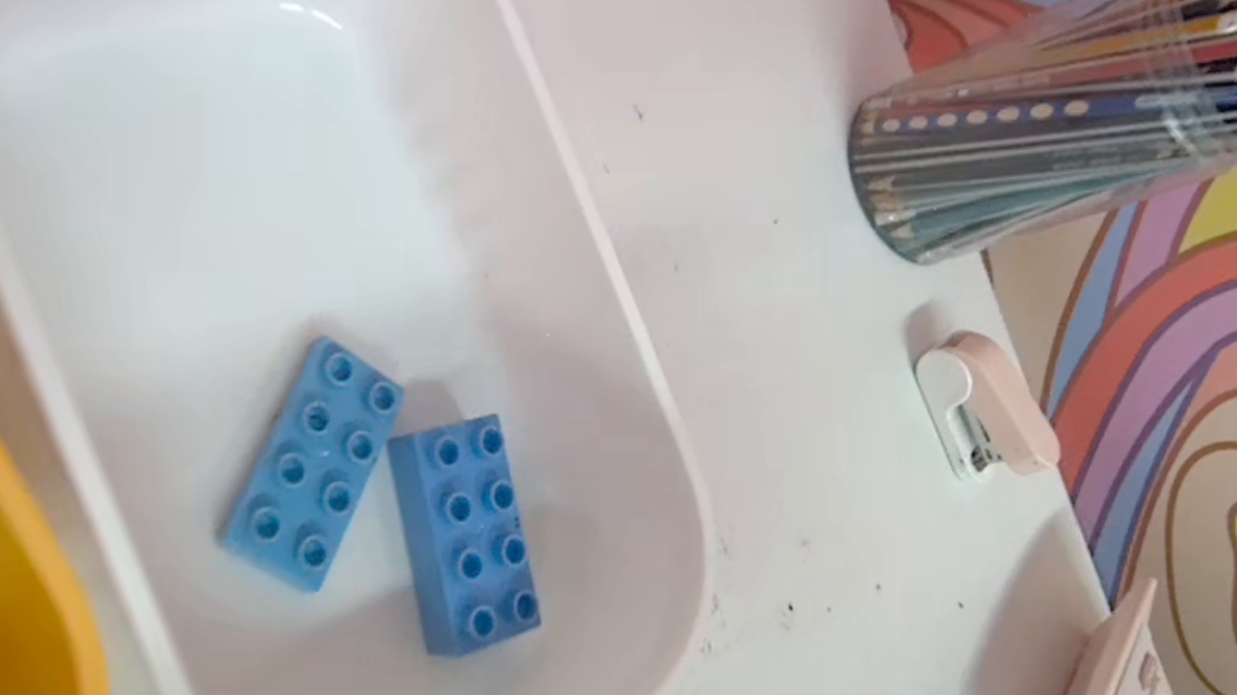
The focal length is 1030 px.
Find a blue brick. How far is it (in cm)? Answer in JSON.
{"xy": [302, 497], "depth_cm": 29.9}
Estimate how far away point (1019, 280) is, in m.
0.607
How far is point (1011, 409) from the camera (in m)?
0.467
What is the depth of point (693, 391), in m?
0.411
